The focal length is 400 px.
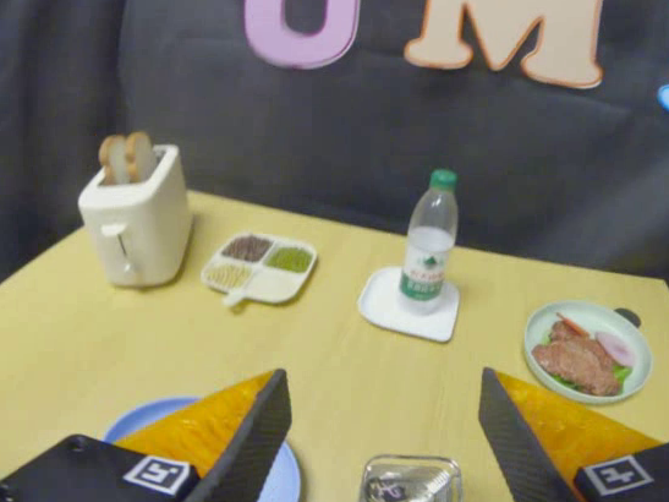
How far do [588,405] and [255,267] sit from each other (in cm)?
51.9

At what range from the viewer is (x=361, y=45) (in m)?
0.600

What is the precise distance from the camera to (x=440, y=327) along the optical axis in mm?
520

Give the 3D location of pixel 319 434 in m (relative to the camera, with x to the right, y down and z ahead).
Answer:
(-0.023, 0.227, 0.394)

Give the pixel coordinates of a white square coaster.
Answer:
(410, 309)

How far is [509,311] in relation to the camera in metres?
0.544

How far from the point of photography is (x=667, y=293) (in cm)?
54.0

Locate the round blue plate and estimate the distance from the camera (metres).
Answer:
(273, 500), 0.307 metres

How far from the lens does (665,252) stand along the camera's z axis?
22.24 inches

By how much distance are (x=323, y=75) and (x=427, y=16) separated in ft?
0.720

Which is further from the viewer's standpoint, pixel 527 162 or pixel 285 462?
pixel 527 162

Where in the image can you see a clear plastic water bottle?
[429, 241]

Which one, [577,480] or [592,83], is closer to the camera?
[577,480]

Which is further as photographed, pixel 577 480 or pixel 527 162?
pixel 527 162

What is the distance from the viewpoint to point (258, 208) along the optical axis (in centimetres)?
79.4

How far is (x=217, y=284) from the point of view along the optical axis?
58.2 centimetres

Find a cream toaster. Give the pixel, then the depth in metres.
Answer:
[136,228], 0.515 metres

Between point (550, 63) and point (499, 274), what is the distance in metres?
0.411

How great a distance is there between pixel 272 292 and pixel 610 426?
51.7cm

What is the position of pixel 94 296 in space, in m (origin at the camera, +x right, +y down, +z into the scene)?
(-0.390, 0.091, 0.561)

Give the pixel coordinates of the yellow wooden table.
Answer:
[59, 352]

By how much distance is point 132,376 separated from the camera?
1.451 feet
